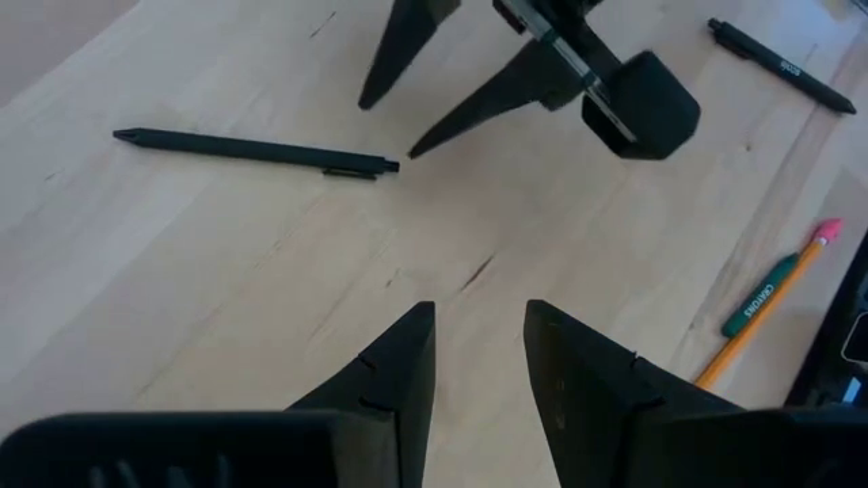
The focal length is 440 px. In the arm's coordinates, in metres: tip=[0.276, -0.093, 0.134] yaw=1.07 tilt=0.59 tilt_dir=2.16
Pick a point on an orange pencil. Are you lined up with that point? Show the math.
Orange pencil: pixel (830, 228)
Where the gripper would land: (382, 324)
Offset right in the picture ≈ 0.336 m
Offset up in the picture ≈ 0.069 m
Picture right, in the arm's axes = (cos(yaw), sin(yaw)) = (cos(1.07), sin(1.07)) = (0.480, 0.877)
Picture up, in the arm's axes = (-sin(yaw), cos(yaw)) = (-0.877, 0.480)
Move = offset right · picture right + offset up · picture up = 0.336 · (0.480, 0.877) + 0.069 · (-0.877, 0.480) = (0.101, 0.328) m
Goal = tip + move = (0.276, -0.093) + (0.101, 0.328) = (0.377, 0.235) m
Distance to move = √(0.101² + 0.328²) = 0.343 m
Lined up (within 0.02 m)? 0.343 ≥ 0.02, so no
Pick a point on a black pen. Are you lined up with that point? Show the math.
Black pen: pixel (342, 163)
Where the gripper would land: (382, 324)
Offset right in the picture ≈ -0.025 m
Offset up in the picture ≈ 0.089 m
Picture right, in the arm's axes = (cos(yaw), sin(yaw)) = (cos(1.07), sin(1.07)) = (0.480, 0.877)
Picture up, in the arm's axes = (-sin(yaw), cos(yaw)) = (-0.877, 0.480)
Move = offset right · picture right + offset up · picture up = -0.025 · (0.480, 0.877) + 0.089 · (-0.877, 0.480) = (-0.090, 0.021) m
Goal = tip + move = (0.276, -0.093) + (-0.090, 0.021) = (0.186, -0.072) m
Distance to move = √((-0.090)² + 0.021²) = 0.092 m
Lined up (within 0.02 m)? 0.092 ≥ 0.02, so no
